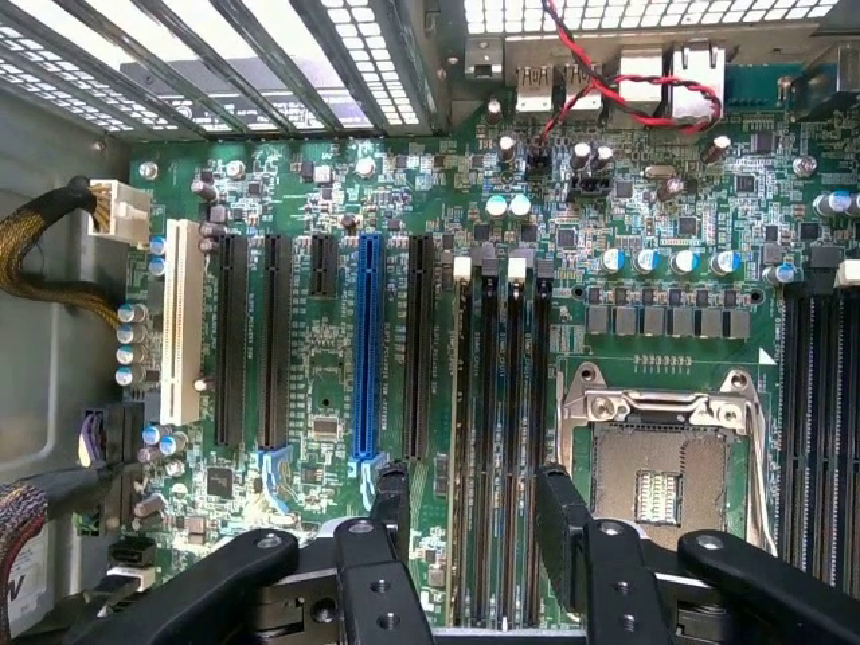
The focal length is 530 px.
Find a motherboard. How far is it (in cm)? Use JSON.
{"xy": [476, 305], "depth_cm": 21.4}
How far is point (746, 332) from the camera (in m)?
0.20
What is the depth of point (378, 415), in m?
0.22
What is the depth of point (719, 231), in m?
0.20
